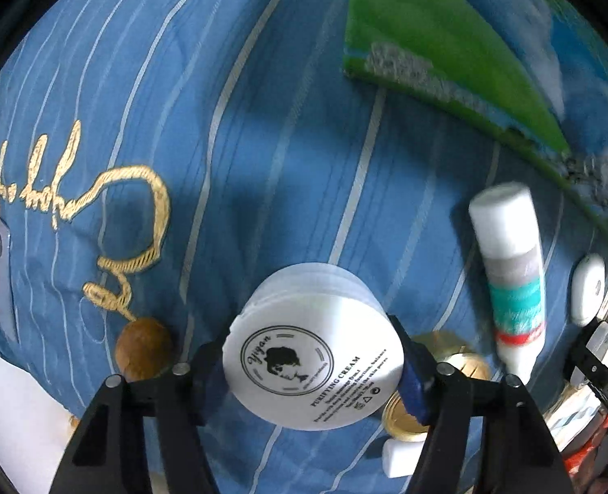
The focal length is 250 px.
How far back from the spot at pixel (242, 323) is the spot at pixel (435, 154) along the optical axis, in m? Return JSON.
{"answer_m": 0.028}
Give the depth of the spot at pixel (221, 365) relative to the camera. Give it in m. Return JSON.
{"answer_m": 0.083}
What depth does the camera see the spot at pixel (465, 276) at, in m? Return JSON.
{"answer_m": 0.120}
